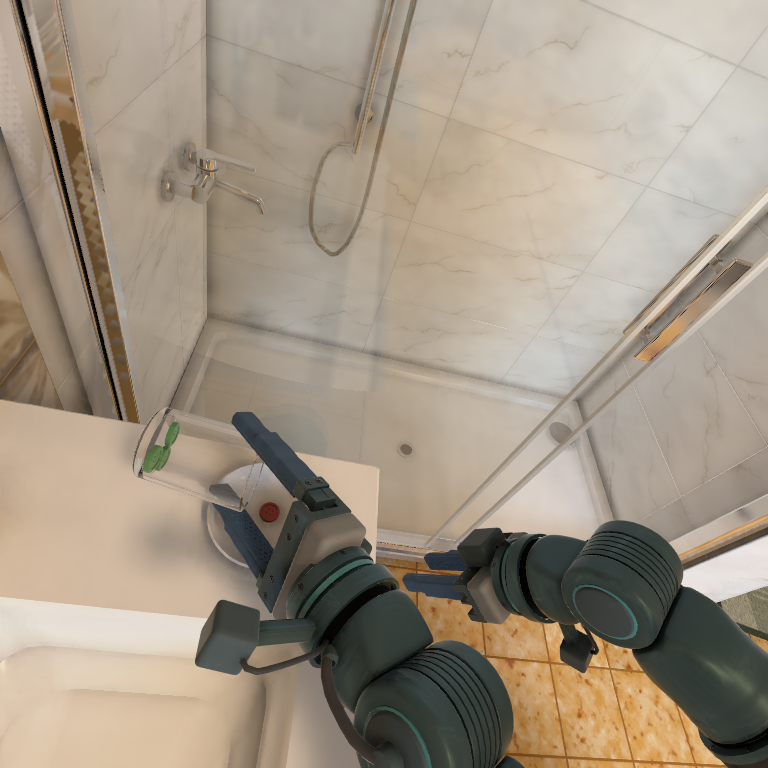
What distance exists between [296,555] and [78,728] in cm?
26.7

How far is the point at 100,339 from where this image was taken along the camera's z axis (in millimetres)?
727

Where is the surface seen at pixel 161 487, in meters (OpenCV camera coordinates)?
(-0.206, 0.096, 0.423)

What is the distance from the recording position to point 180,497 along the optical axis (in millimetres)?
422

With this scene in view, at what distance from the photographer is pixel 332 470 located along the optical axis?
19.10 inches

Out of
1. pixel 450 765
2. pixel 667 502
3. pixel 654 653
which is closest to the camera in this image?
pixel 450 765

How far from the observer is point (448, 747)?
0.203 m

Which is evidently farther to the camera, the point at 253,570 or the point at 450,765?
the point at 253,570

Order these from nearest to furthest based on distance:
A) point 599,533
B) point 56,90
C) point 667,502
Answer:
1. point 599,533
2. point 56,90
3. point 667,502

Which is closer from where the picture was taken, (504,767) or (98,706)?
(504,767)

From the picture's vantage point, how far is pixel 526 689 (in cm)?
124.4

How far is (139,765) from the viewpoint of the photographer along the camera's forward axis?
36.8 centimetres

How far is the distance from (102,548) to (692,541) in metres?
1.452

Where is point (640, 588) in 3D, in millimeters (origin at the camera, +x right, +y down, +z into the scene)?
(164, 131, 293)

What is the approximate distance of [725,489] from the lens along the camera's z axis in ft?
4.185

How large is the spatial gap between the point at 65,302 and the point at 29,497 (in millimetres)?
389

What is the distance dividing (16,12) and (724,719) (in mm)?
773

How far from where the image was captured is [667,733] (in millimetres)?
1277

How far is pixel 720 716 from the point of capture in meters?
0.278

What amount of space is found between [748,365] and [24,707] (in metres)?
1.637

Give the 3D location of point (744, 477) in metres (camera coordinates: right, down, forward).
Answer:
(0.973, 0.252, 1.231)

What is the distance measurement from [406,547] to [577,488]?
77.5cm
